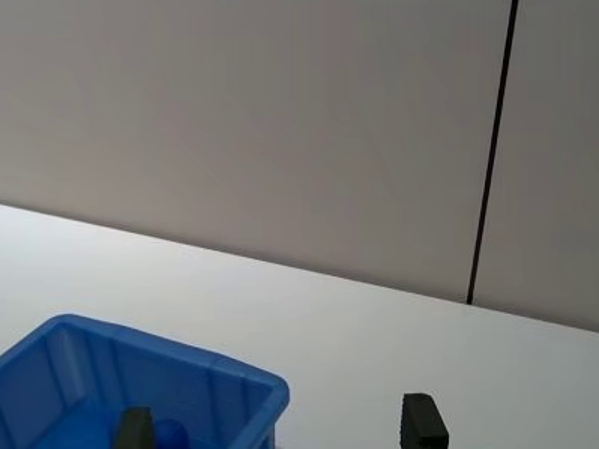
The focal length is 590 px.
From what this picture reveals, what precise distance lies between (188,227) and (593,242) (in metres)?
0.382

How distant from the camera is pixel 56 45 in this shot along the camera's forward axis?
0.598m

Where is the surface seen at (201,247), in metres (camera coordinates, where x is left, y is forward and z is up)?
(0.105, 0.626, -0.025)

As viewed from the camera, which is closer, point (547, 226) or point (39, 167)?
point (547, 226)

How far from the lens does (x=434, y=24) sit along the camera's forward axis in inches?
17.72

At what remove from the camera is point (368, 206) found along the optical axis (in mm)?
534

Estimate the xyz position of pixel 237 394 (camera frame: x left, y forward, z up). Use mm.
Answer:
(37, 341, -100)

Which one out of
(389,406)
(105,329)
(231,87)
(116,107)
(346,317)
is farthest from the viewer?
(116,107)

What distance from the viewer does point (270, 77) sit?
52.0cm

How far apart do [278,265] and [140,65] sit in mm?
234

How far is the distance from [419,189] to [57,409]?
331 mm

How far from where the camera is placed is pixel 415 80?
47.2 centimetres

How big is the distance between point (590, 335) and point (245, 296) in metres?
0.289

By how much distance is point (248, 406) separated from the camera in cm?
34.2

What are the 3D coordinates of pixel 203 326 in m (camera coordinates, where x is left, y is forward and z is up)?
(0.083, 0.499, -0.088)

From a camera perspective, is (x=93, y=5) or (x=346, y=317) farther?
(x=93, y=5)

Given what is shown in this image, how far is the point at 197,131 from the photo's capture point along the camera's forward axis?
22.63 inches

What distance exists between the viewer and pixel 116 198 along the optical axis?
25.88 inches

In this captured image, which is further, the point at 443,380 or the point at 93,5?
the point at 93,5

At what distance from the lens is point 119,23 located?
559 mm

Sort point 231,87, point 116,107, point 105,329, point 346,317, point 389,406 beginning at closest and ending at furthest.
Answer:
point 105,329 < point 389,406 < point 346,317 < point 231,87 < point 116,107

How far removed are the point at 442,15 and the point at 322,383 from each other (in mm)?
282

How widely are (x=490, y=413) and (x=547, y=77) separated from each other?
0.238 metres
